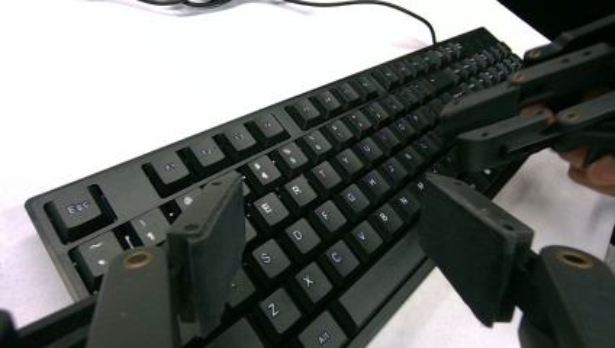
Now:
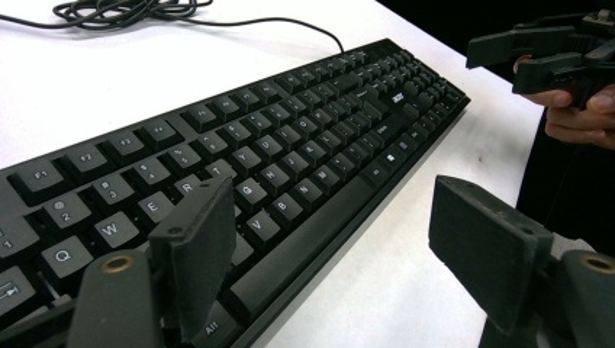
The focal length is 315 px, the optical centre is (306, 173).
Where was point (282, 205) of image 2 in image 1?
[383, 216]
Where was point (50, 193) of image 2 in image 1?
[178, 186]
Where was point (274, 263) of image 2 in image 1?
[377, 277]
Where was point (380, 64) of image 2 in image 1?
[476, 59]
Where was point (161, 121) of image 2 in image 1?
[269, 115]
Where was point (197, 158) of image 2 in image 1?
[305, 159]
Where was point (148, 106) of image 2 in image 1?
[248, 93]
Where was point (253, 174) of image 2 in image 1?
[353, 179]
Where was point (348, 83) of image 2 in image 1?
[444, 81]
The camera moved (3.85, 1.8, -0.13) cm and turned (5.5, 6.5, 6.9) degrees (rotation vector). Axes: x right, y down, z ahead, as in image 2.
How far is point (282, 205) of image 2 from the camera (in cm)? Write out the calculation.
Match in image 1: (383, 216)
Lens distortion: small
Without the rotation = (383, 216) rotated by (-5.5, -6.5, -6.9) degrees = (353, 239)
Parallax in x = 353 - 282 = 71 px
Pixels from centre = 353 - 306 = 47 px
Depth = (focal length * move right - pixels from centre * move ahead) / parallax = (315 * 3.85 - 47 * (-0.13)) / 71 = (1212.75 - (-6.11)) / 71 = 1218.86 / 71 = 17.2 cm
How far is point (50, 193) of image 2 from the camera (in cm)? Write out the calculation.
Match in image 1: (178, 186)
Lens distortion: small
Without the rotation = (178, 186) rotated by (-5.5, -6.5, -6.9) degrees = (137, 237)
Parallax in x = 137 - 50 = 87 px
Pixels from centre = 137 - 306 = -169 px
Depth = (focal length * move right - pixels from centre * move ahead) / parallax = (315 * 3.85 - (-169) * (-0.13)) / 87 = (1212.75 - 21.97) / 87 = 1190.78 / 87 = 13.7 cm
